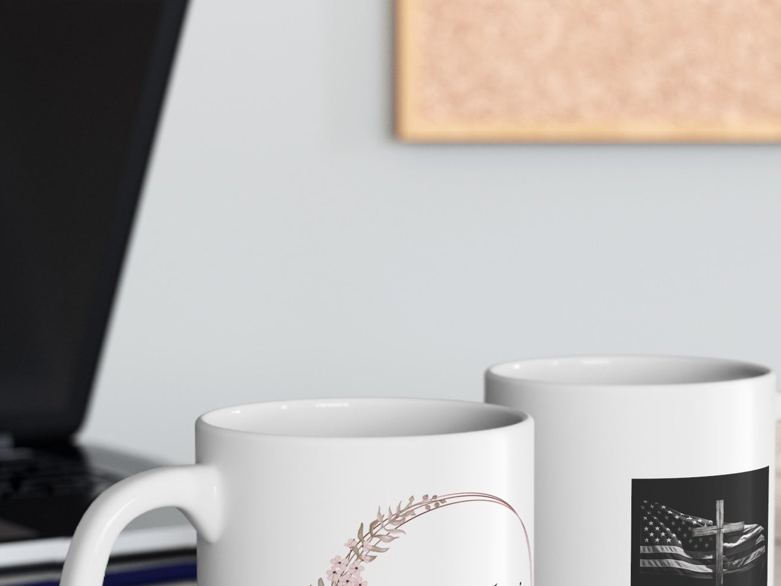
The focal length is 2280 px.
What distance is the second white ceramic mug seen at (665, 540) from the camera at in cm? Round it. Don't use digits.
fifty-nine centimetres
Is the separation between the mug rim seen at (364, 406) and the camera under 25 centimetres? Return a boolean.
false
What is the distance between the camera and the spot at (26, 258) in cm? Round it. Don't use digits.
ninety-seven centimetres
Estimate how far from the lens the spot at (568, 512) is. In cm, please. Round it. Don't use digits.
fifty-nine centimetres
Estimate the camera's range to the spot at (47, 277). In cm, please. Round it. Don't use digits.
ninety-eight centimetres
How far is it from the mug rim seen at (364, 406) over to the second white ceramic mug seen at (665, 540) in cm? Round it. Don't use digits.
nine centimetres
